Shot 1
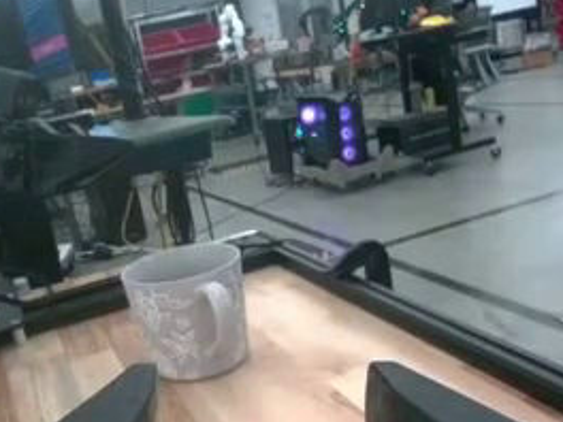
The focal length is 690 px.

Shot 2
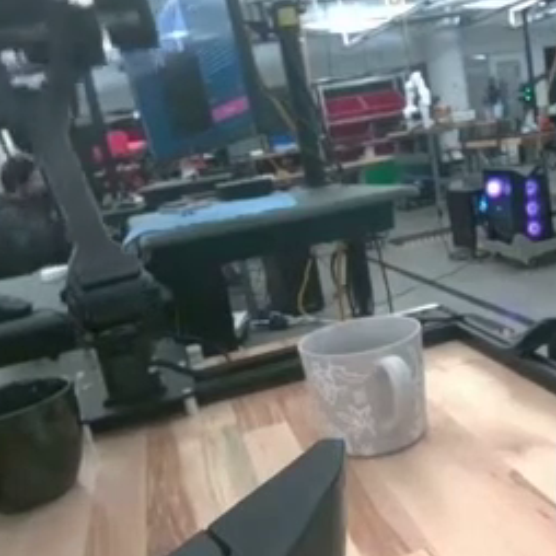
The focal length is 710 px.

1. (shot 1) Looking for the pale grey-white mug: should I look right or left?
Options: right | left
left
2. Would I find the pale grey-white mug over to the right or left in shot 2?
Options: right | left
right
